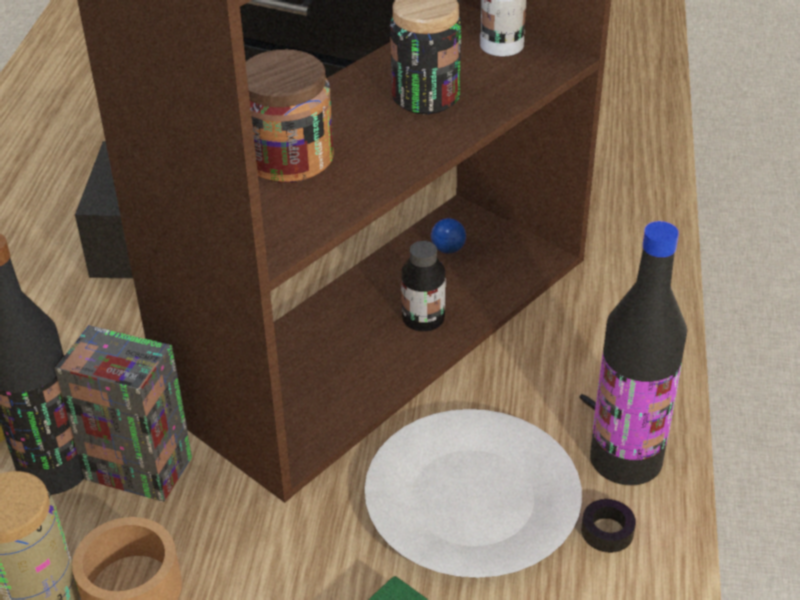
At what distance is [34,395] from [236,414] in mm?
194

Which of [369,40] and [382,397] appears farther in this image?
[369,40]

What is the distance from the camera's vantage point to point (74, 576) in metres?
1.171

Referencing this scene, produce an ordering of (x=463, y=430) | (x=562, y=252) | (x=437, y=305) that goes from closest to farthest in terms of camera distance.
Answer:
(x=463, y=430), (x=437, y=305), (x=562, y=252)

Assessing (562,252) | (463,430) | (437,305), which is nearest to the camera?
(463,430)

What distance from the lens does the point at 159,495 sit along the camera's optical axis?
129.0cm

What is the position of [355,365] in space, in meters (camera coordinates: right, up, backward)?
(-0.050, -0.073, -1.425)

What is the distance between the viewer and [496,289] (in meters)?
1.518

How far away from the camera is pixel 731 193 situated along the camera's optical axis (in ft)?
9.378

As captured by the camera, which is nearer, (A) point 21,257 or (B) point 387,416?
(B) point 387,416

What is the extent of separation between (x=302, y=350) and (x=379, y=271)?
0.161 m

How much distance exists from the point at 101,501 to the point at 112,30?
19.59 inches

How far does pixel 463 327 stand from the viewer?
1469mm

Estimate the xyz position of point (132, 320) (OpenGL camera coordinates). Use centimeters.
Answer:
(-31.5, -2.4, -150.2)

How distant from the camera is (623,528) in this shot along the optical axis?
48.80 inches

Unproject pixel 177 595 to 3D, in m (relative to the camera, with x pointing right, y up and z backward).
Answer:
(-0.210, -0.279, -1.206)

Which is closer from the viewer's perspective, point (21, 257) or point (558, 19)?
point (558, 19)

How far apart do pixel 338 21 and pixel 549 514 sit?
2.208 feet

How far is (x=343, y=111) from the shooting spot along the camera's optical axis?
1308mm

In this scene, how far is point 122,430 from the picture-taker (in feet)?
4.065

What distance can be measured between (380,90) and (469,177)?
31.4cm

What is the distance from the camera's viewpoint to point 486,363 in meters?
1.440

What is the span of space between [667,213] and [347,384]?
0.510 m
